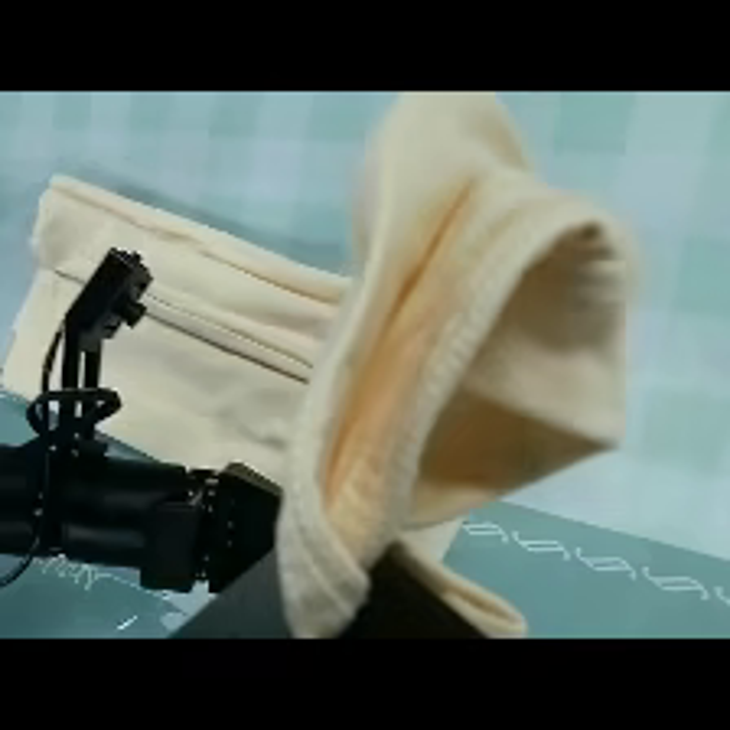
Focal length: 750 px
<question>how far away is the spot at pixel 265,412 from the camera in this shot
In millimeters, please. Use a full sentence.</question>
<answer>The camera's distance to the spot at pixel 265,412 comes out to 497 mm.</answer>
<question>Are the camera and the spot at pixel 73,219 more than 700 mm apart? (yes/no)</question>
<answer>No.</answer>
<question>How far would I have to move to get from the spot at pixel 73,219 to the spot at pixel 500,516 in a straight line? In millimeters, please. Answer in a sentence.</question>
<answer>The vector from the spot at pixel 73,219 to the spot at pixel 500,516 has a length of 390 mm.</answer>
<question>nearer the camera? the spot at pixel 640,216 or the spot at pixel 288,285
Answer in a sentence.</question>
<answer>Out of the spot at pixel 640,216 and the spot at pixel 288,285, closest to the camera is the spot at pixel 640,216.</answer>
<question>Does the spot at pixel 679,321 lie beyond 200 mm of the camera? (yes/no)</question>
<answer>Yes.</answer>
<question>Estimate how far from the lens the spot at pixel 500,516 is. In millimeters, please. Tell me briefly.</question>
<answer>The depth of the spot at pixel 500,516 is 423 mm.</answer>
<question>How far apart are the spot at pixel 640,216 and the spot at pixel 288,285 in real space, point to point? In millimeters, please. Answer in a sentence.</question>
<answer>The actual distance between the spot at pixel 640,216 and the spot at pixel 288,285 is close to 212 mm.</answer>
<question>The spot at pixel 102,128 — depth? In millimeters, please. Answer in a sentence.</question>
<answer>In camera coordinates, the spot at pixel 102,128 has a depth of 560 mm.</answer>
